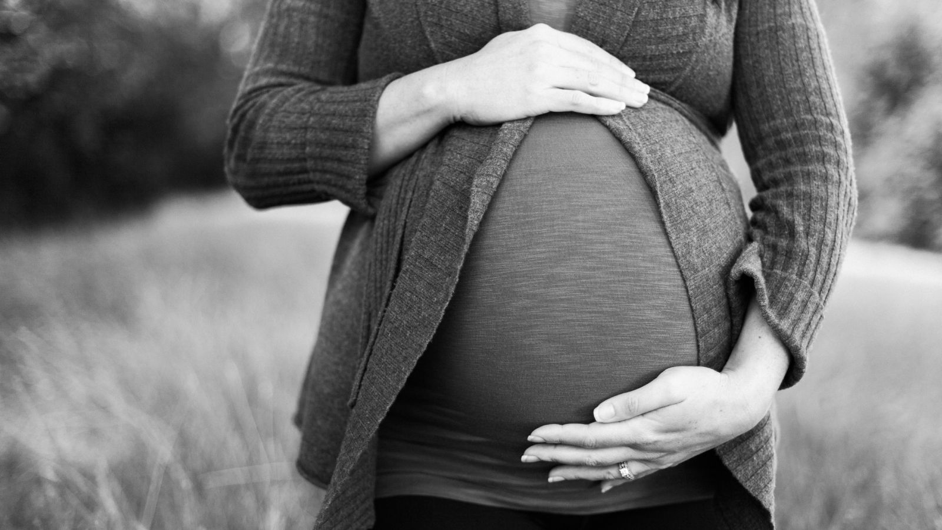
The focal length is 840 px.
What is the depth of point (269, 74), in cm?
76.1
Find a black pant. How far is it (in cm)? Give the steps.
Position in the image: (531, 520)
Edges: (376, 515), (715, 523)
Span in the image = √((715 − 376)² + (523 − 515)²) = 339 px
Physical span ≈ 28.0 cm
Depth = focal length × physical span / span in the image = 840 × 28.0 / 339 = 69.4 cm
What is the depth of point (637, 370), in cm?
63.1
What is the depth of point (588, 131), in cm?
66.5
